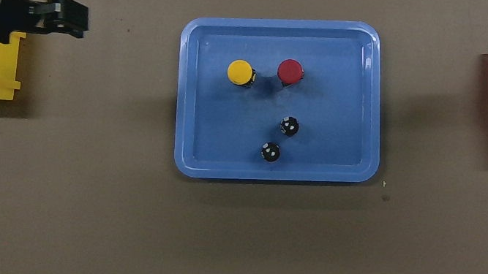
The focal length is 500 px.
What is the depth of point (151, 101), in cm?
85.0
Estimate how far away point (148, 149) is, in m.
0.844
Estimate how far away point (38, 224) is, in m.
0.820
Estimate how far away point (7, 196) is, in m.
0.834
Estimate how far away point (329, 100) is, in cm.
85.0
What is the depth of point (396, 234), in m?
0.824
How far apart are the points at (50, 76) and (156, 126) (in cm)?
19.7
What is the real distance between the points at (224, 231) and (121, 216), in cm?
17.2
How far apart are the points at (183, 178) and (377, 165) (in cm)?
32.5
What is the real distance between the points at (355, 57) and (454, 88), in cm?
17.6
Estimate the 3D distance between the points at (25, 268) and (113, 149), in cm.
23.3
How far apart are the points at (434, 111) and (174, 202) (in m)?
0.462
